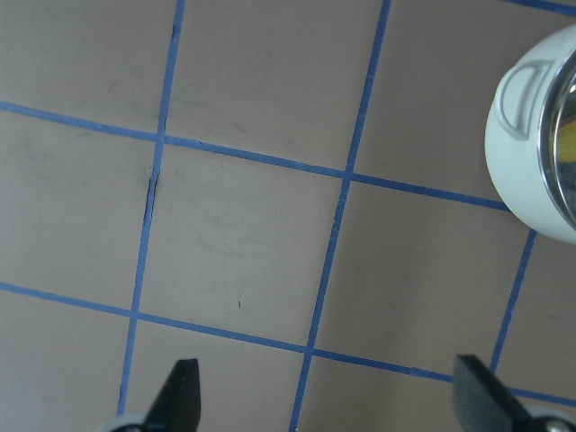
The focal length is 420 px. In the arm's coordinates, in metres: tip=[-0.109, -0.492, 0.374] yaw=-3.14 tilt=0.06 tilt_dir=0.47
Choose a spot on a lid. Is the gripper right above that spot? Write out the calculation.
Lid: pixel (559, 114)
Spot straight below the gripper: (316, 224)
Offset right in the picture ≈ 0.216 m
Offset up in the picture ≈ 0.120 m
Picture right, in the arm's axes = (cos(yaw), sin(yaw)) = (cos(-3.14), sin(-3.14)) = (-1.000, -0.002)
Picture up, in the arm's axes = (-sin(yaw), cos(yaw)) = (0.002, -1.000)
Move = offset right × picture right + offset up × picture up = 0.216 × (-1.000, -0.002) + 0.120 × (0.002, -1.000) = (-0.216, -0.120) m
Goal = tip + move = (-0.109, -0.492) + (-0.216, -0.120) = (-0.325, -0.612) m
Distance to move = √((-0.216)² + (-0.120)²) = 0.247 m
Lined up (within 0.02 m)? 0.247 ≥ 0.02, so no
